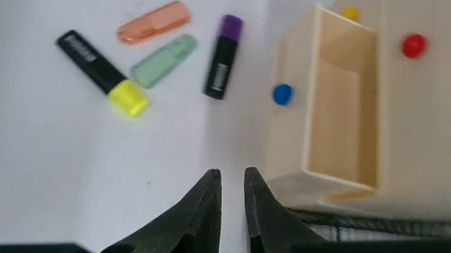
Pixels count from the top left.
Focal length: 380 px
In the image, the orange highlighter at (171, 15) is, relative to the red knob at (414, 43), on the left.
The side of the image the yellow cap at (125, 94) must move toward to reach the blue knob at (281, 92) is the right.
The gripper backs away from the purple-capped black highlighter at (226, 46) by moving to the right.
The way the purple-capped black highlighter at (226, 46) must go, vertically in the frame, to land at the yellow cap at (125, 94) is down.
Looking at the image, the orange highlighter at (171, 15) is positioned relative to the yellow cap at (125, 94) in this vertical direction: up.
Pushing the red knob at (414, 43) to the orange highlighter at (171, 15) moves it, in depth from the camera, farther
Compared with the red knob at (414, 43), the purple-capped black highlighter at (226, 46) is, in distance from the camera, farther.
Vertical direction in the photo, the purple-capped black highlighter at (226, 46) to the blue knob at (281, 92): down.
